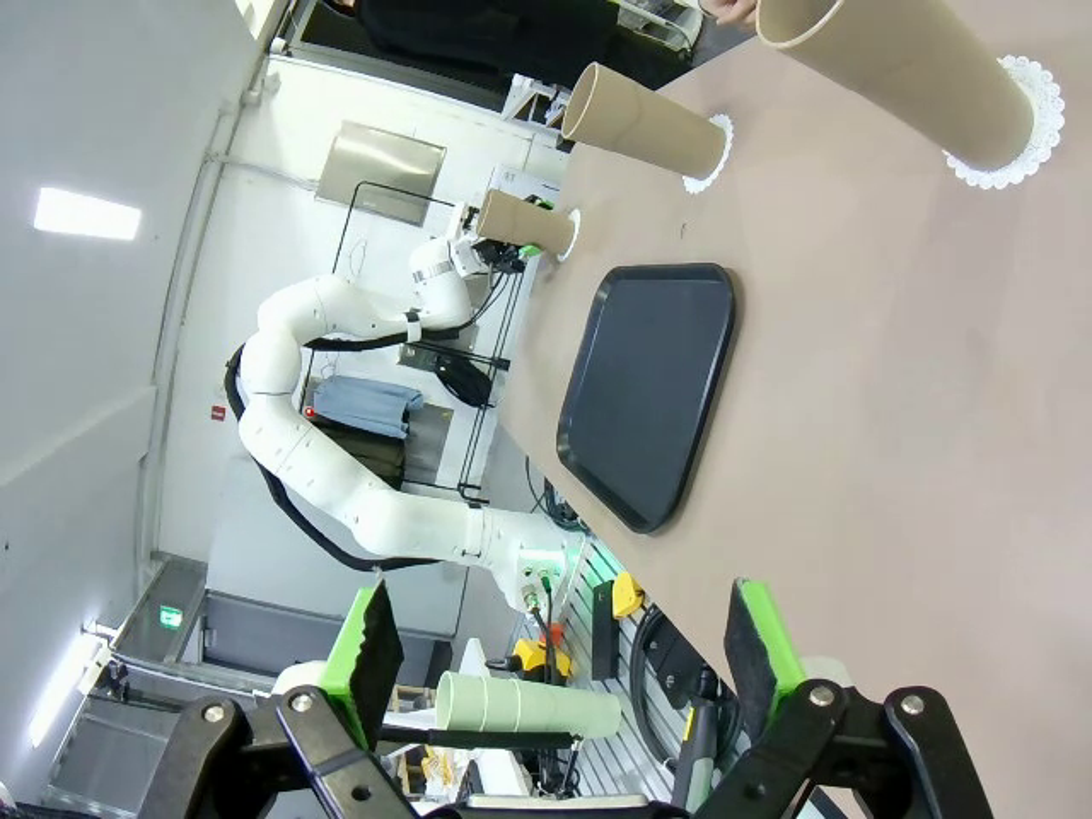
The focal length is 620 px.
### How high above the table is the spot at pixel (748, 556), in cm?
0.0

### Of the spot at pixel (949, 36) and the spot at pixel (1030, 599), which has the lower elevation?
spot at pixel (1030, 599)

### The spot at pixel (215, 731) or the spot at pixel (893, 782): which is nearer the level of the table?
spot at pixel (893, 782)

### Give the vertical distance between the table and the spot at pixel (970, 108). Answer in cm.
5.7

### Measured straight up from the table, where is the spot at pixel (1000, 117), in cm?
3.5

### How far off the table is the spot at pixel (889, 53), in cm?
12.0

